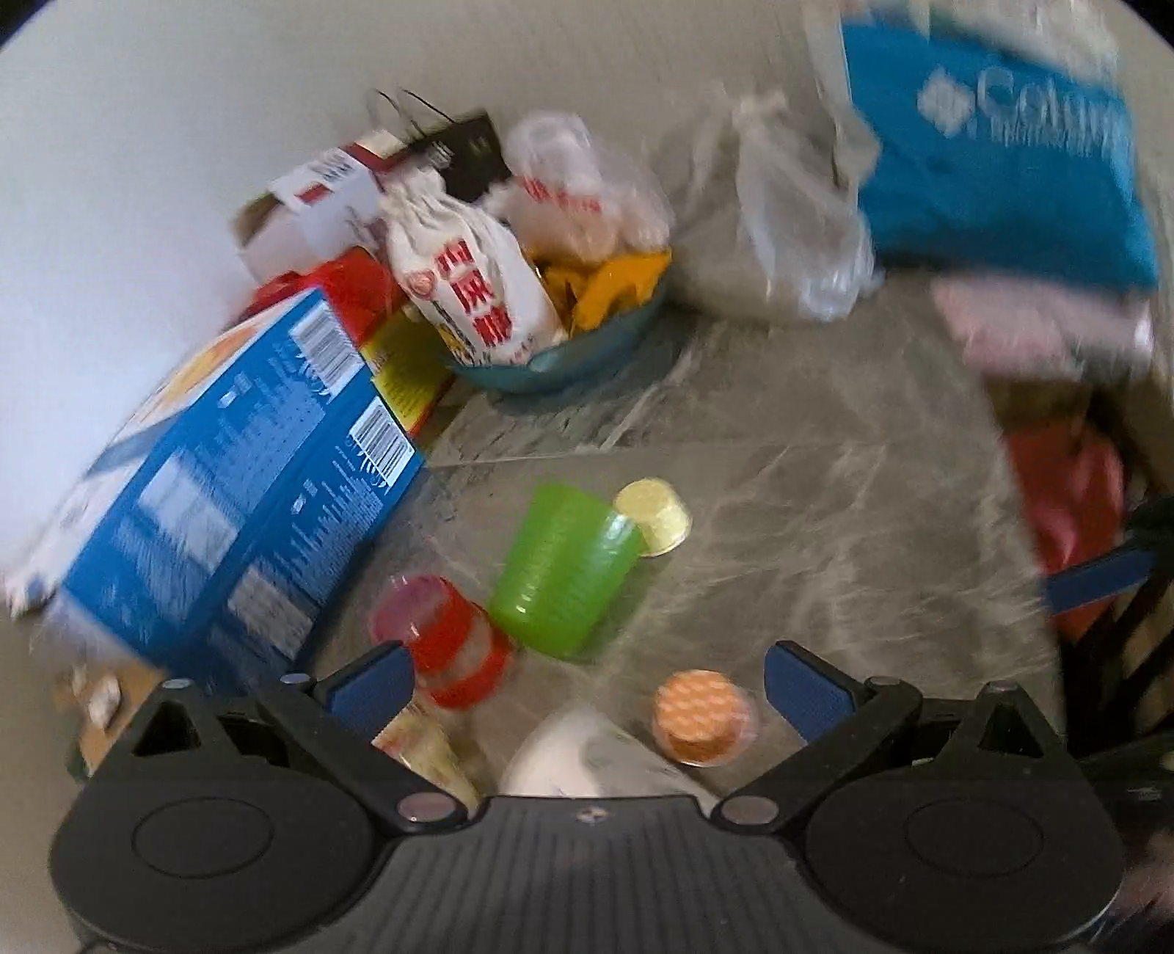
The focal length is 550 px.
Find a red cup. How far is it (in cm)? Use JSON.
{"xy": [458, 650], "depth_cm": 30.4}
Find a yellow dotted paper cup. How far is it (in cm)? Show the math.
Location: (650, 501)
Endpoints: (635, 482), (673, 548)
Size in the image = sqrt((673 - 635)**2 + (548 - 482)**2) = 76 px
Real size ~ 5.0 cm
Distance = focal length * real size / size in the image = 550 * 5.0 / 76 = 36.2 cm
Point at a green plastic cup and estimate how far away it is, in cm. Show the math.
Location: (572, 555)
Endpoints: (527, 645), (599, 500)
Size in the image = sqrt((599 - 527)**2 + (645 - 500)**2) = 162 px
Real size ~ 9.2 cm
Distance = focal length * real size / size in the image = 550 * 9.2 / 162 = 31.2 cm
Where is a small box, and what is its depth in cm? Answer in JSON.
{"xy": [202, 548], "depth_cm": 31.0}
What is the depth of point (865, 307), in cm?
45.4
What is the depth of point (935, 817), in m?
0.050
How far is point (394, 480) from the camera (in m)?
0.489
